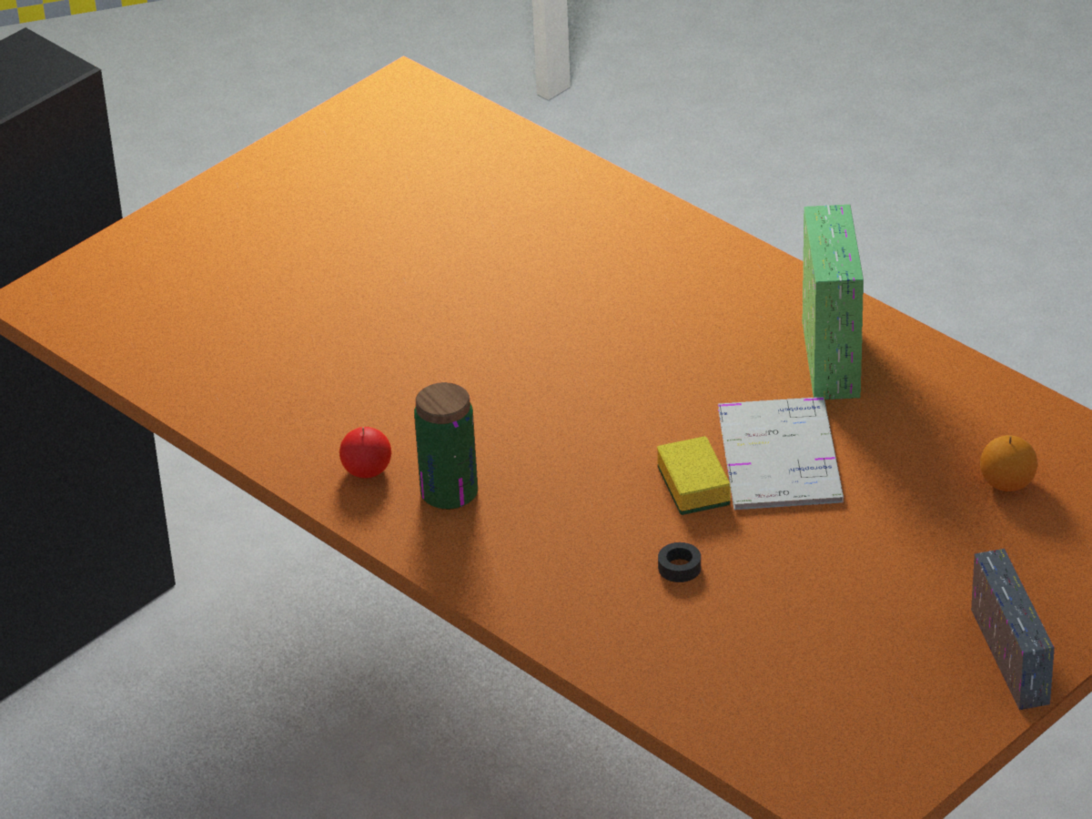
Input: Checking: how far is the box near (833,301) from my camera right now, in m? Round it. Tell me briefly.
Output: Looking through the camera, the box near (833,301) is about 4.2 m away.
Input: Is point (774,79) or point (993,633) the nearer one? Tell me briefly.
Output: Looking at point (774,79) and point (993,633), what sits nearer the lens is point (993,633).
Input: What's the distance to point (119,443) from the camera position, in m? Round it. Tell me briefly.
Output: Measured from the camera, point (119,443) is 5.1 m away.
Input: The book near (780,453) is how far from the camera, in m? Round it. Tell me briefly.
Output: The distance from the camera to the book near (780,453) is 4.2 m.
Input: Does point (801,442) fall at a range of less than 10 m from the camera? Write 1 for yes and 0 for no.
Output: 1
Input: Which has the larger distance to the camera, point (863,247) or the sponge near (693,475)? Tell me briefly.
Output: Of point (863,247) and the sponge near (693,475), the more remote from the camera is point (863,247).
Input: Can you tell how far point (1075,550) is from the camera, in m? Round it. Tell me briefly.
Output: The distance from the camera to point (1075,550) is 4.1 m.
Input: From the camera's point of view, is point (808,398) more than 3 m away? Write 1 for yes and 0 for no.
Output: 1
